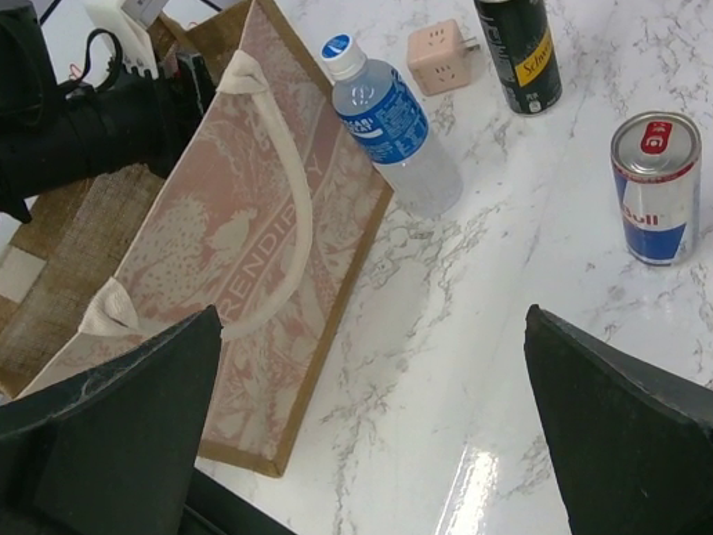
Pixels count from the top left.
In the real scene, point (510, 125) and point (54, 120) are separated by 16.3 in, point to point.
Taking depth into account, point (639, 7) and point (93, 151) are 21.3 in apart.
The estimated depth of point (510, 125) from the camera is 21.8 in.
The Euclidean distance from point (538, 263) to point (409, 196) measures 5.5 in.
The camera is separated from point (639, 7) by 21.3 in.
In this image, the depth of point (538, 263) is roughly 18.7 in.
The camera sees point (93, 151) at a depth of 14.2 in.
